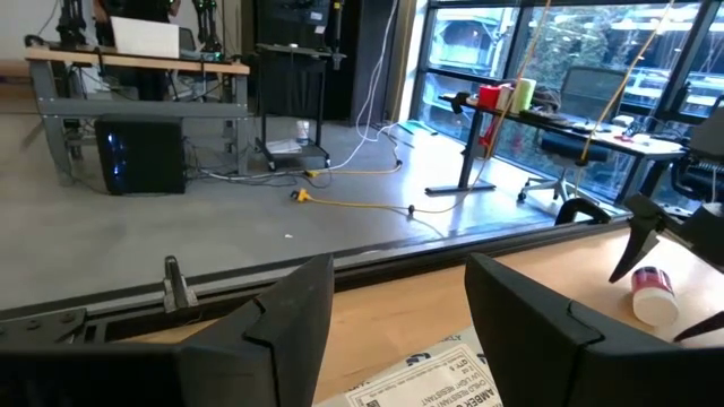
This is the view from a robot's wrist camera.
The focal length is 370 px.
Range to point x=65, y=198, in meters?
2.306 m.
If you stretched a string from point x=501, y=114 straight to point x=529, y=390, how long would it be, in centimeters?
270.8 cm.
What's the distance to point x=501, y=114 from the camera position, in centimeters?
252.9 cm.
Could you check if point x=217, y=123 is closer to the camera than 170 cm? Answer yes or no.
No.
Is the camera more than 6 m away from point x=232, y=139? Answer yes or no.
No.
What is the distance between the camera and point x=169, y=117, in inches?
99.7 in.
